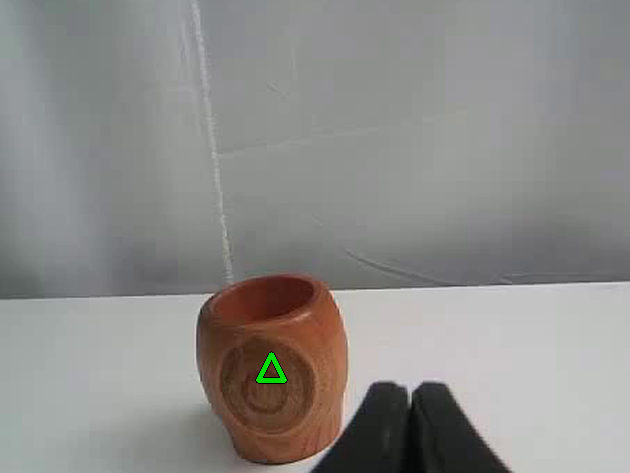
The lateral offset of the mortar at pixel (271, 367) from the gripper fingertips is 82 mm left.
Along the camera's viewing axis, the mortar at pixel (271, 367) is 450 mm out.
